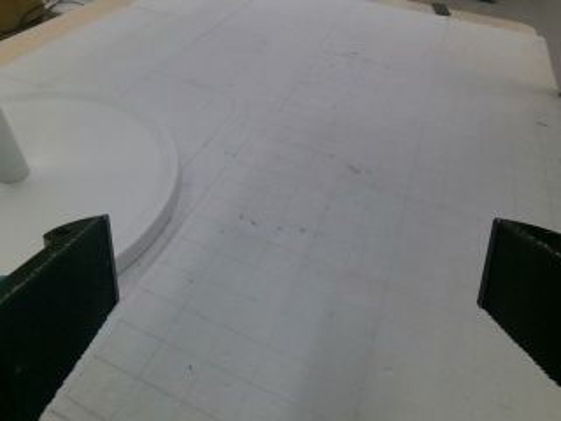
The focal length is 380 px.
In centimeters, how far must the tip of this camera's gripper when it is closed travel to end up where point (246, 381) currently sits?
9.3

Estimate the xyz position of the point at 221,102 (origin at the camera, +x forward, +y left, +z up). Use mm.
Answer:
(336, 52, 96)

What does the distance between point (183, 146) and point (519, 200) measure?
25.0cm

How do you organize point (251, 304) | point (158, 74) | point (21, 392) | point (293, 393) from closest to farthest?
point (21, 392) < point (293, 393) < point (251, 304) < point (158, 74)

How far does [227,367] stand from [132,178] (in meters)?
0.137

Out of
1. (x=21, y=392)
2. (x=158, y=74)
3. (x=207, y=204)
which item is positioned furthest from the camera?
(x=158, y=74)

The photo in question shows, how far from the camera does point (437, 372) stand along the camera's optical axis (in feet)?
0.608

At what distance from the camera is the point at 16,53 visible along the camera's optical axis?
366mm

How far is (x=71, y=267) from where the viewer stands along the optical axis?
7.4 cm

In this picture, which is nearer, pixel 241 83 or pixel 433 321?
pixel 433 321

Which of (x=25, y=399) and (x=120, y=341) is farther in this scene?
(x=120, y=341)

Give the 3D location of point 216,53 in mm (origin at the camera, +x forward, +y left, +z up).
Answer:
(405, 69, 169)

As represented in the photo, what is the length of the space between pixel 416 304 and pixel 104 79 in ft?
1.064

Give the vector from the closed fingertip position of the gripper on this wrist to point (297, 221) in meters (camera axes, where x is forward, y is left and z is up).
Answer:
(0.131, -0.007, 0.000)

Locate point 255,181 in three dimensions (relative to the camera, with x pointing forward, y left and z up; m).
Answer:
(0.267, 0.018, 0.020)

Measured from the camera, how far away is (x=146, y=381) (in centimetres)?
16.7

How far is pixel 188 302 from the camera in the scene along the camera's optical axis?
0.646 feet

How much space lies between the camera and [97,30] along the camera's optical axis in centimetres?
41.8

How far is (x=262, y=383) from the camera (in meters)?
0.173

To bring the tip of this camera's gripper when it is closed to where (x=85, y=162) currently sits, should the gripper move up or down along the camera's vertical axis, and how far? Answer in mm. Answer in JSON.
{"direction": "up", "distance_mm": 40}

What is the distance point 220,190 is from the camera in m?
0.258

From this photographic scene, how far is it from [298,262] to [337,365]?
6.2cm

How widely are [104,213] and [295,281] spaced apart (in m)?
0.119

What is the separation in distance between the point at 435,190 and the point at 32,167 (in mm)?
278

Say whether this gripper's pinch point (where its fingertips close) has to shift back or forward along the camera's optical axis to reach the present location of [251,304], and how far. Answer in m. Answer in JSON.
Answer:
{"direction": "forward", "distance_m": 0.086}

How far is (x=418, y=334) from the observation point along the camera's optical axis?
0.199 meters
